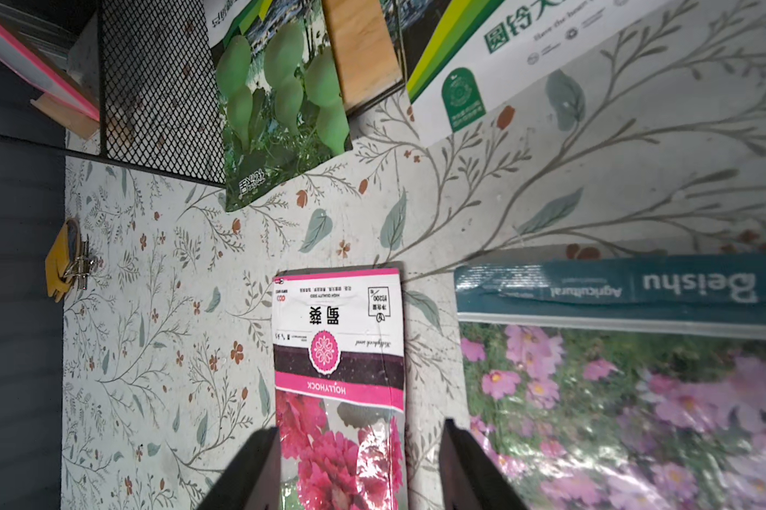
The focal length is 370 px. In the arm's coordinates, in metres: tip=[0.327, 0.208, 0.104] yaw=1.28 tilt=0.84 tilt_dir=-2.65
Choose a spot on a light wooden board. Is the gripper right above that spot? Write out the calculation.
Light wooden board: pixel (363, 50)
Going straight down, the gripper lands at: (366, 449)
Gap right in the image ≈ -0.061 m
Gap up in the image ≈ 0.160 m
Image right, in the arm's axes = (cos(yaw), sin(yaw)) = (cos(1.28), sin(1.28)) = (0.287, 0.958)
Image up, in the arm's axes = (-sin(yaw), cos(yaw)) = (-0.958, 0.287)
Move = gap right * image right + gap up * image up = -0.061 * (0.287, 0.958) + 0.160 * (-0.958, 0.287) = (-0.171, -0.013) m
Goal = tip + move = (0.327, 0.208) + (-0.171, -0.013) = (0.156, 0.195) m
Length of the move = sqrt((-0.171)^2 + (-0.013)^2) = 0.171 m
Lined up (within 0.02 m)? 0.171 >= 0.02, so no
